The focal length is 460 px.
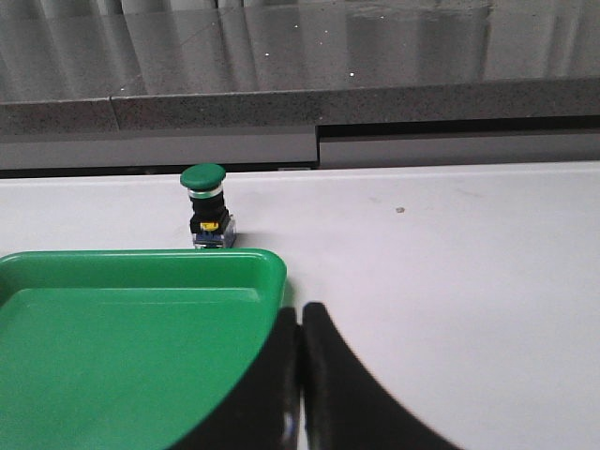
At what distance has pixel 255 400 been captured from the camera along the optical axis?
73 mm

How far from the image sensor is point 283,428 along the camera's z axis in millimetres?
65

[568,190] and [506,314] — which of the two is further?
[568,190]

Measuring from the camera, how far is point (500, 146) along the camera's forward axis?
52.1 cm

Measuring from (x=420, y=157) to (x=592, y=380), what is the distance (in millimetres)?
305

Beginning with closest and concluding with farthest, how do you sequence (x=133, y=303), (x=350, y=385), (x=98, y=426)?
(x=350, y=385) → (x=98, y=426) → (x=133, y=303)

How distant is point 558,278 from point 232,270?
25.5 centimetres

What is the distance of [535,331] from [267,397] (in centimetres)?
30.1

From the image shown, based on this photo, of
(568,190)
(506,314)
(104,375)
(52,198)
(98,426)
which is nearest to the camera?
(98,426)

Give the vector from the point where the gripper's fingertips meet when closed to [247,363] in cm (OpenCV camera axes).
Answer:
(-3.6, 6.8, 19.5)

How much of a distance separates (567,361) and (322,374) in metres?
0.281

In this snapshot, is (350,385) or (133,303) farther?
(133,303)

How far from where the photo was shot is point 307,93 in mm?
486

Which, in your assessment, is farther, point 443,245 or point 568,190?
point 568,190

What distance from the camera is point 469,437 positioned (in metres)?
0.258

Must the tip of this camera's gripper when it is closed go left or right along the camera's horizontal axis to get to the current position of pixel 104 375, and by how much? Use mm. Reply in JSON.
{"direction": "left", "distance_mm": 132}

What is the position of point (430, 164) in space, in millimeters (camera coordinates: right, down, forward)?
(156, -58, 540)

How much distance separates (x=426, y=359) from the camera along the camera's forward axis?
0.305m

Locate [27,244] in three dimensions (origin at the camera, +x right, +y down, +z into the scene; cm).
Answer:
(-26.5, 2.9, 45.8)

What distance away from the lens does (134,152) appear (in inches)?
22.10

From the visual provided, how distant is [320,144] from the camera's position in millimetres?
538

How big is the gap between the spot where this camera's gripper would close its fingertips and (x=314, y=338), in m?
0.024

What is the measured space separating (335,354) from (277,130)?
46.0cm

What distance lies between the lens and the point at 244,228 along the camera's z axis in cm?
45.2

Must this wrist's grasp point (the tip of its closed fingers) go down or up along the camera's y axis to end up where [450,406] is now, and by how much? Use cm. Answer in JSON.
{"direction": "down", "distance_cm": 8.2}

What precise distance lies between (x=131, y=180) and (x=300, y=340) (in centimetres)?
50.9

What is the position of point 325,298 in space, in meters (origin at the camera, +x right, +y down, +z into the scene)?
(0.022, 0.066, 0.360)
